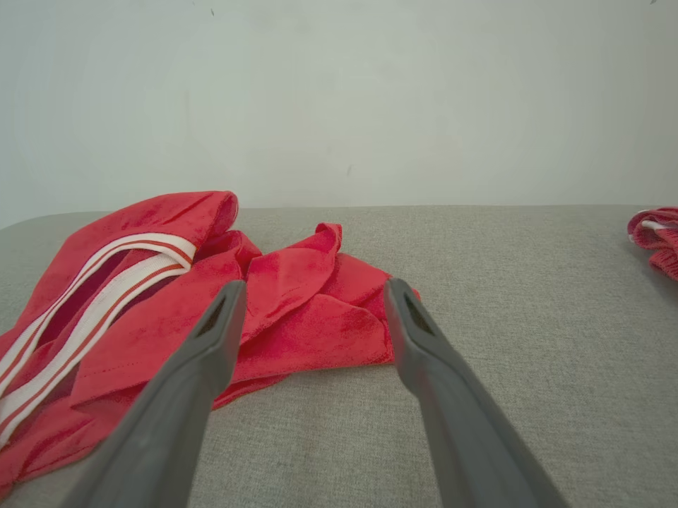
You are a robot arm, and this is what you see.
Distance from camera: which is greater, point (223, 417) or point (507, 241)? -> Point (507, 241).
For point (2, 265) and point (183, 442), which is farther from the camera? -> Point (2, 265).
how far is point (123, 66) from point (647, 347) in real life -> About 77.3 cm.
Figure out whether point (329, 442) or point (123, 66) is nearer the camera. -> Point (329, 442).
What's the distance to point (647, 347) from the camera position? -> About 21.2 cm.
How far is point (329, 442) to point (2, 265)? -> About 45.1 cm.
